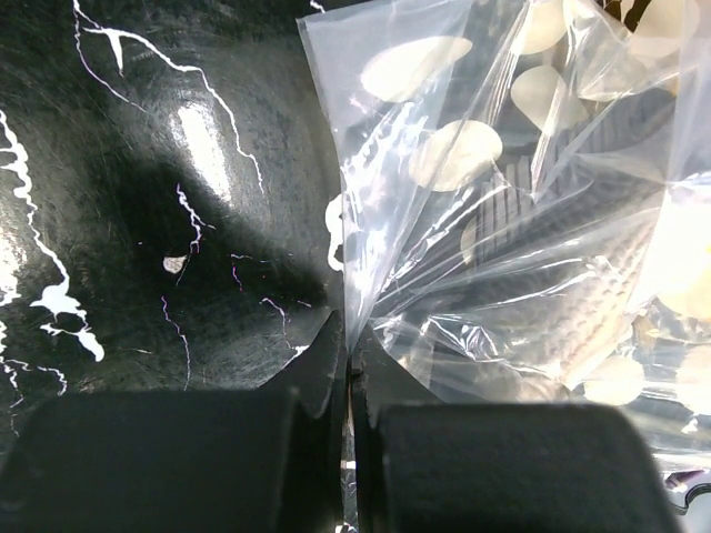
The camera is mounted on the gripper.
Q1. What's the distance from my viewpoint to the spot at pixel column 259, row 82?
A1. The depth is 12.3 centimetres.

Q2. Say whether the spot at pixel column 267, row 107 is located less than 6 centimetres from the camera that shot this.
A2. No.

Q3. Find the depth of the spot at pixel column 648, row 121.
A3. Roughly 18.0 centimetres.

